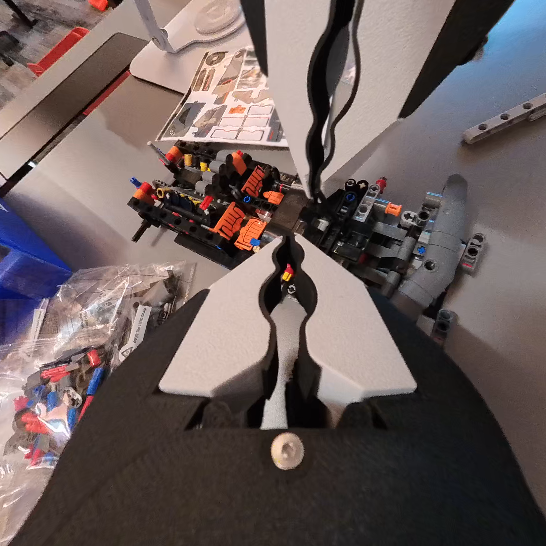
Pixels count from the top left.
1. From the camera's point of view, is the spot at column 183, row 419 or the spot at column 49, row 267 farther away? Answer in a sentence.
That's the spot at column 49, row 267.
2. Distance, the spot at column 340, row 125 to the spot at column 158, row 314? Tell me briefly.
Just about 0.16 m.
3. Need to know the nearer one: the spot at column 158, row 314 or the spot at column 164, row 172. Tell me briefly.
Going with the spot at column 158, row 314.
